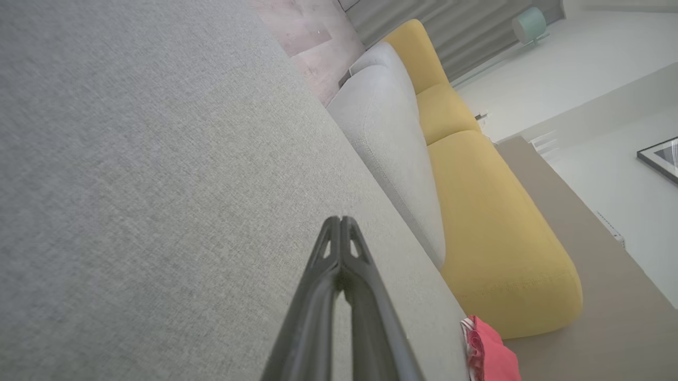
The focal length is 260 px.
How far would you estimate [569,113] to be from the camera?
1.590 metres

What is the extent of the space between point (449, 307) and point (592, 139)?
1.950 metres

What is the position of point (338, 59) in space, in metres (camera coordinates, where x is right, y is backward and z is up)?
(0.000, -2.001, 1.119)

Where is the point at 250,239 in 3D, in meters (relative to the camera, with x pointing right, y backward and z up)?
(-0.059, -0.172, -0.025)

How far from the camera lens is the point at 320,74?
153.6 centimetres

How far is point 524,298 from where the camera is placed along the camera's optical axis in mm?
746

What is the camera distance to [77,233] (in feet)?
0.344

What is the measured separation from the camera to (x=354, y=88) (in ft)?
3.479

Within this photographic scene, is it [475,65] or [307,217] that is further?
[475,65]

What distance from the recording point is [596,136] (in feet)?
5.299

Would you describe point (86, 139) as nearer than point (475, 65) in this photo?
Yes

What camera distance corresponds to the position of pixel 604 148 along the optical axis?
150.3 cm

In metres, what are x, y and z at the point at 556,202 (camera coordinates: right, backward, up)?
(1.027, -1.184, -0.002)

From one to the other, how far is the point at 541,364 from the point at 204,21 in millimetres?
1149

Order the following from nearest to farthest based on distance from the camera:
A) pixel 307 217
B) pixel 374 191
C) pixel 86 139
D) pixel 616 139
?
1. pixel 86 139
2. pixel 307 217
3. pixel 374 191
4. pixel 616 139

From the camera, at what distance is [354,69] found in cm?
167.7

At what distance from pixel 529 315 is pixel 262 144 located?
95.1cm

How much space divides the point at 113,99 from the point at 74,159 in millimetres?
43

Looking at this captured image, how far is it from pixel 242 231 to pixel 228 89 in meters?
0.124

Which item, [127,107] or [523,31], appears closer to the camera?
[127,107]

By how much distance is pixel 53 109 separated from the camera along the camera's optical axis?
0.367 feet

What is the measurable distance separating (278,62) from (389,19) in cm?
354.0

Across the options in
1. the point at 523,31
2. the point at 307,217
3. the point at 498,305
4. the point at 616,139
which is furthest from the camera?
the point at 523,31
